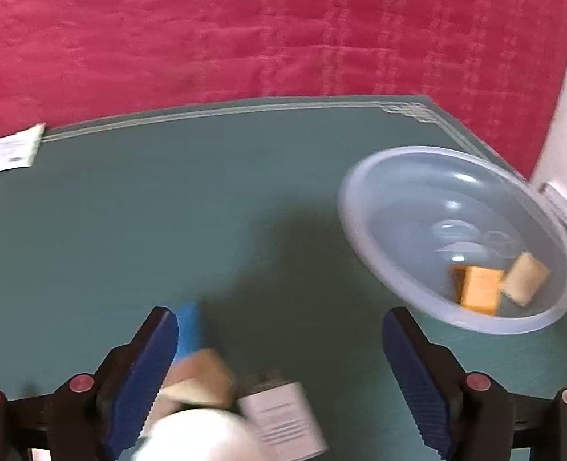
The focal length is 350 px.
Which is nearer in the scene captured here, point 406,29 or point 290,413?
point 290,413

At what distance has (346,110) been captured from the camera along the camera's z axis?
49.1 centimetres

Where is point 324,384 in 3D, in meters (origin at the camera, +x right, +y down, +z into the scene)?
(0.025, 0.094, 0.199)

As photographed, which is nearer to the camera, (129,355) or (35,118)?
(129,355)

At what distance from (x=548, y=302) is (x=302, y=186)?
0.250 meters

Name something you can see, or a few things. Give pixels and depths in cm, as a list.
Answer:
- bowl (406, 205): 32.3 cm
- white labelled box (283, 422): 16.3 cm
- blue block (189, 325): 20.2 cm
- tan block (203, 373): 17.0 cm

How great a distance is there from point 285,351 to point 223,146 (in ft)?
0.864

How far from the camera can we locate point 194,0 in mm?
396

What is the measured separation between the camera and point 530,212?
0.296 m

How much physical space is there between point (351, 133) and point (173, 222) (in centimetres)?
25.8

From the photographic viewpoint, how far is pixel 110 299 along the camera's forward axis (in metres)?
0.235

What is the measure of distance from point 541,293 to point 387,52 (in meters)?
0.448

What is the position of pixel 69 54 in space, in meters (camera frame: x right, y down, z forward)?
(-0.304, -0.246, 0.385)

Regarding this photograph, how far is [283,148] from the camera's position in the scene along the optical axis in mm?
400

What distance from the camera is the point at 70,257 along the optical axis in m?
0.261

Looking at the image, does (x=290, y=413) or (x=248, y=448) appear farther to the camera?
(x=290, y=413)

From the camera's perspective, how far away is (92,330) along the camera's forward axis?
214 millimetres

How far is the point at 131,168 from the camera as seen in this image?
360 millimetres
